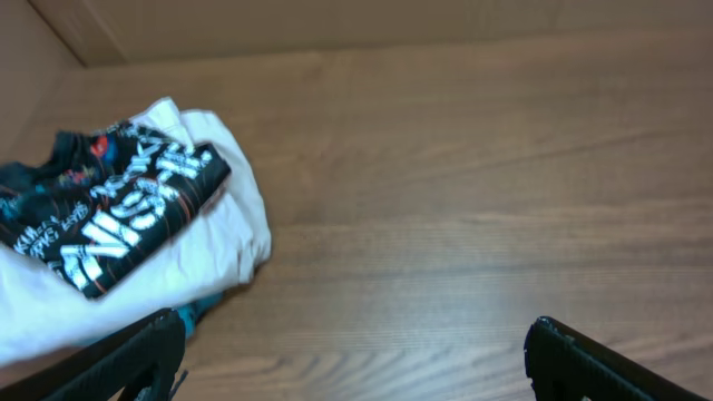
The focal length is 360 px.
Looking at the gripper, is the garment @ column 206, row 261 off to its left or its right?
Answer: left
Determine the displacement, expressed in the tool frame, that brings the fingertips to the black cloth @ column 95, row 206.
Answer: left 262 millimetres, down 90 millimetres, forward 248 millimetres
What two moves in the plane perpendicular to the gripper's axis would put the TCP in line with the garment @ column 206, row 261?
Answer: left 157 millimetres, down 149 millimetres
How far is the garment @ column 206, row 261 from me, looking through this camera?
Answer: approximately 376 millimetres
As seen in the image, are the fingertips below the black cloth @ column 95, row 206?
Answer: yes
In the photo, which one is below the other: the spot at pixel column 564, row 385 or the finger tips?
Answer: the spot at pixel column 564, row 385
